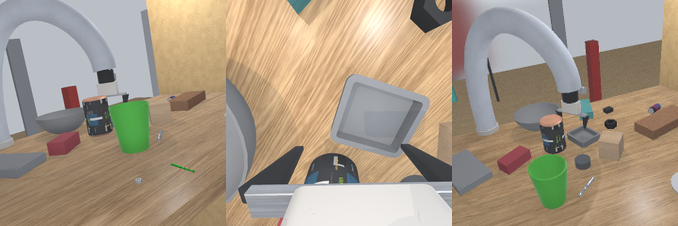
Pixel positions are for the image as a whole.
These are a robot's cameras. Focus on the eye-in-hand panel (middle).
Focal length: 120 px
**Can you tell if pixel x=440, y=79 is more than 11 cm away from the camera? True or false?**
True.

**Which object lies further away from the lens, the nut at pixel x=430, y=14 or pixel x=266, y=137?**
Pixel x=266, y=137 is the farther one.

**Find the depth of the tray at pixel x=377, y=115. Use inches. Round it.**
6 in, roughly.

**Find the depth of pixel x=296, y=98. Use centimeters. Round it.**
Estimated at 14 cm.

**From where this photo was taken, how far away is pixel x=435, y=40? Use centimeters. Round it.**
Roughly 12 cm from the viewpoint.

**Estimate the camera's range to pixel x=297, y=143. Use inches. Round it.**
Depth: 7 in.

